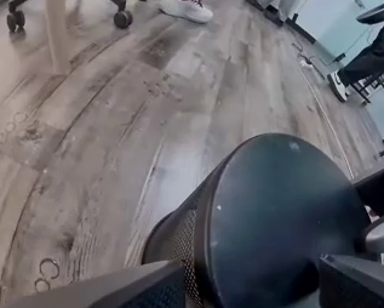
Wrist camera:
[INFO] range to the spot at <366, 280> (m): 0.042
[INFO] camera proximity the spot at <371, 101> vs the spot at <172, 209>: spot at <172, 209>
[INFO] the spot at <320, 213> depth (from camera) (m): 0.108
[INFO] lens-to-spot at <383, 79> distance (m): 1.461
[INFO] real distance the spot at <341, 15> to the spot at <366, 280> (m): 3.651
